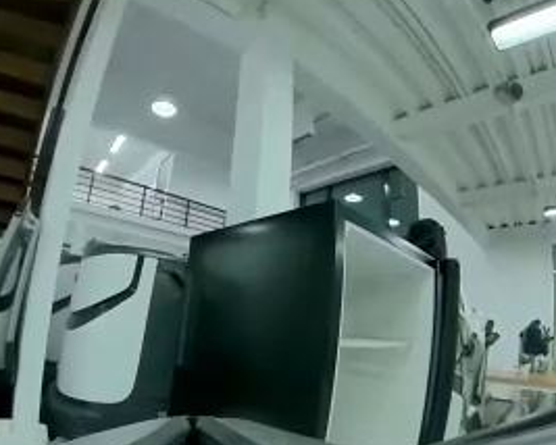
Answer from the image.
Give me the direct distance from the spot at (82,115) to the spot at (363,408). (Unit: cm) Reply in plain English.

Between the spot at (82,115) and the spot at (363,408), the distance is 197 cm.

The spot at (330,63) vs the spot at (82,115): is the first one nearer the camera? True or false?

false

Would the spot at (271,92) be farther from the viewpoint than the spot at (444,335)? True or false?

true

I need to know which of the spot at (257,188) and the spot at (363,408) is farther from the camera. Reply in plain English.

Checking the spot at (257,188) against the spot at (363,408), the farther from the camera turns out to be the spot at (257,188).

